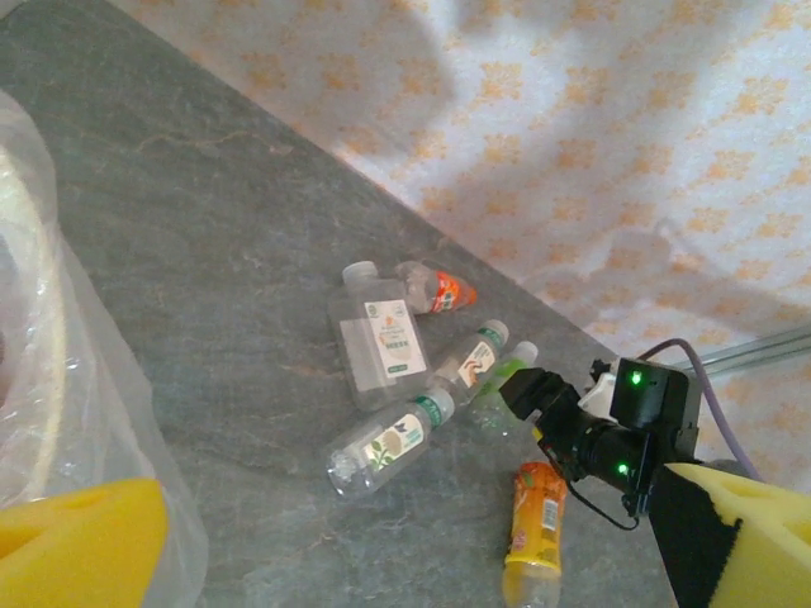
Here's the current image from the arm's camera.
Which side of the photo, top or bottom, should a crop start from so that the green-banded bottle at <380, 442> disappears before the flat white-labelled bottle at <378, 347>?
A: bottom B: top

A

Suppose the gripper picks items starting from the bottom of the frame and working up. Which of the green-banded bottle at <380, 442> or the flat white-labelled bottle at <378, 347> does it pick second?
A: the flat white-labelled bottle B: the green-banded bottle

A

